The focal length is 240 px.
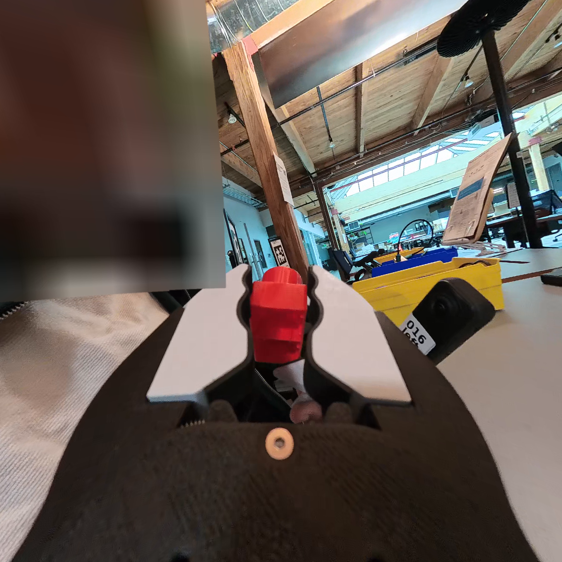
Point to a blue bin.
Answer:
[416,261]

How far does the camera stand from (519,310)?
0.448m

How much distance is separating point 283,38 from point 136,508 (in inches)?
116.73

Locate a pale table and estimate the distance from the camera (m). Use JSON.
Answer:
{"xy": [501, 395], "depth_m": 0.257}

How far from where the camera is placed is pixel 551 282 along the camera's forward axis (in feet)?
1.728

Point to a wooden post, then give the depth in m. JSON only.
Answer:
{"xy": [267, 170], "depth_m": 1.985}

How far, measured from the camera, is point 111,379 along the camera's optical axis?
6.7cm

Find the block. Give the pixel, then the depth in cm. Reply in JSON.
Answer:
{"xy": [278, 319], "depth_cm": 12.4}

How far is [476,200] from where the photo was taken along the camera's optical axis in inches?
41.72

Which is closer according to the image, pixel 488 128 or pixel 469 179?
pixel 469 179

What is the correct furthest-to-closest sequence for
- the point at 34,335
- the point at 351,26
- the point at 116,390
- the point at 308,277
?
the point at 351,26
the point at 34,335
the point at 308,277
the point at 116,390

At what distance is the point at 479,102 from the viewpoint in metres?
4.529

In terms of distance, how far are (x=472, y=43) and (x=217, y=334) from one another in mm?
2133

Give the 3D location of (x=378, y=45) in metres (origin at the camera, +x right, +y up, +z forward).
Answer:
(0.775, 1.881, 1.883)

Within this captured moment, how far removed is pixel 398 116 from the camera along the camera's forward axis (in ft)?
15.512

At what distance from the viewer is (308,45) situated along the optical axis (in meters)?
2.019

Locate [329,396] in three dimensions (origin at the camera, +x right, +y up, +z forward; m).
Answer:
(0.015, -0.035, 0.071)

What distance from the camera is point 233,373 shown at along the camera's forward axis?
2.73 inches

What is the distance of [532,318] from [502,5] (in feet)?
5.632

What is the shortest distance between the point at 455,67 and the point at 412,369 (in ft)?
18.589

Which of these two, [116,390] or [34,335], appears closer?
[116,390]

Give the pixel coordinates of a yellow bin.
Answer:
(426, 289)
